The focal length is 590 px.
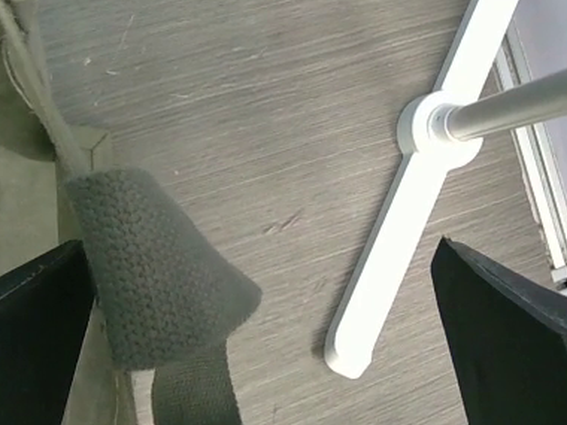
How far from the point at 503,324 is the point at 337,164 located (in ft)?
1.057

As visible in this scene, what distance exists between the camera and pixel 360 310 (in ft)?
1.340

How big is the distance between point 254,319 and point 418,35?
0.245 meters

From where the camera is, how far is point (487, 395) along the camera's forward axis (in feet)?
0.387

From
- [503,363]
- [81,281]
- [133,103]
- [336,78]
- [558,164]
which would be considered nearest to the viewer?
[503,363]

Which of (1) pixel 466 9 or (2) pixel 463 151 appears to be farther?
(1) pixel 466 9

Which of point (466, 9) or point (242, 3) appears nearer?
point (242, 3)

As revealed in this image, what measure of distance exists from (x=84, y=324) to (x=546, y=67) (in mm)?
463

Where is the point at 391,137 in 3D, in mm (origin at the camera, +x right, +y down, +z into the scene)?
(80, -56, 435)

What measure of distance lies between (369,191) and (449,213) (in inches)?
2.60

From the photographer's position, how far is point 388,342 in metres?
0.433

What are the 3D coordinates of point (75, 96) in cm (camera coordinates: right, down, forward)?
(-14.0, -7.8, 38.7)

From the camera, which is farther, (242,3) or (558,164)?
(558,164)

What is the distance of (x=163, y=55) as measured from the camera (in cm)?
40.0

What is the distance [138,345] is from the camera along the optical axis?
0.109 meters

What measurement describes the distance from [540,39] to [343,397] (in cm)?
33.0

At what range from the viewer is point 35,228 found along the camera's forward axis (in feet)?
1.245

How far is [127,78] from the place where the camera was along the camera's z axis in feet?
1.296

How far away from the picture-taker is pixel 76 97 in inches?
15.22

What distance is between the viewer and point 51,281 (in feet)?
0.398

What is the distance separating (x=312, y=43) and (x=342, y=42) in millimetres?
23

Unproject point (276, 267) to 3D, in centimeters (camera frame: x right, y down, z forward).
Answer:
(-0.5, 3.9, 41.6)

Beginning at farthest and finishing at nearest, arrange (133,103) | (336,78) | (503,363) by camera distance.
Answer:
1. (336,78)
2. (133,103)
3. (503,363)
